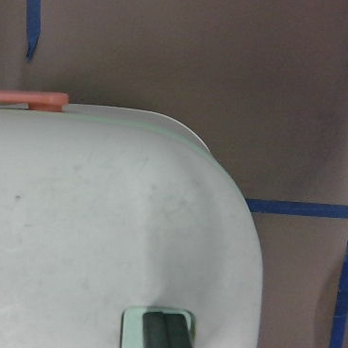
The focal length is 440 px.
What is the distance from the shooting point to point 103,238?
14.4cm

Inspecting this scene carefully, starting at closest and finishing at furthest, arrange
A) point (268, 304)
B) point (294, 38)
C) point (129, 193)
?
point (129, 193) → point (294, 38) → point (268, 304)

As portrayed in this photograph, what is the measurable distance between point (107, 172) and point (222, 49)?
194 mm

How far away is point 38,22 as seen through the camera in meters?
0.31

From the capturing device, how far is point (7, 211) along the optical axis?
0.469ft

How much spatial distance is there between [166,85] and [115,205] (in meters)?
0.19

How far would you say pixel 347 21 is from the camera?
0.30 metres

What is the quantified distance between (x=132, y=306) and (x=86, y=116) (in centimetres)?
7.2

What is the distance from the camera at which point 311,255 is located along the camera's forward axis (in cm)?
33.9

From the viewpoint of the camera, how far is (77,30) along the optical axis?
307mm

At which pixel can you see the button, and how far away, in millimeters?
(133, 328), 150 millimeters

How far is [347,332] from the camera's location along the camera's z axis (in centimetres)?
35.2

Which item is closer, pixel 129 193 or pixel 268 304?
pixel 129 193

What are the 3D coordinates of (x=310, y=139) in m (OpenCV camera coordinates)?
(0.097, -0.025, 0.320)

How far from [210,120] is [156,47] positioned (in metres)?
0.07

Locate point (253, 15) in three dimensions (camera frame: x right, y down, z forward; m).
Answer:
(0.053, -0.108, 0.304)

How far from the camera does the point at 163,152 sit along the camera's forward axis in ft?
0.49

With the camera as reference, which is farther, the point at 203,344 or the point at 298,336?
the point at 298,336
